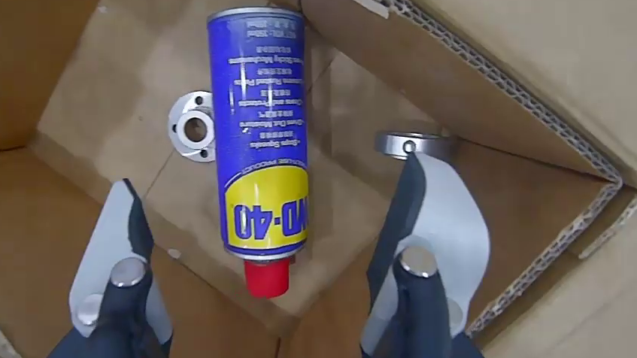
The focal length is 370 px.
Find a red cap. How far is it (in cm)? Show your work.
Position in the image: (268, 278)
Edges: (246, 280), (289, 278)
Span in pixels = √((289 - 246)² + (280 - 278)²) = 43 px
Real span ≈ 3.1 cm
Depth = focal length · real span / span in pixels = 370 · 3.1 / 43 = 26.7 cm
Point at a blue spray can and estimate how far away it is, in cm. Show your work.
Position in the image: (262, 143)
Edges: (255, 7), (271, 299)
Span in pixels = √((271 - 255)² + (299 - 7)²) = 292 px
Real span ≈ 19.7 cm
Depth = focal length · real span / span in pixels = 370 · 19.7 / 292 = 25.0 cm
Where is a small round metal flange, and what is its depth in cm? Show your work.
Position in the image: (192, 128)
Edges: (188, 93), (193, 160)
Span in pixels = √((193 - 188)² + (160 - 93)²) = 67 px
Real span ≈ 5.4 cm
Depth = focal length · real span / span in pixels = 370 · 5.4 / 67 = 29.8 cm
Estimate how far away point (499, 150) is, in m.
0.204
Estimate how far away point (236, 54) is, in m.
0.224
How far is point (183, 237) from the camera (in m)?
0.318
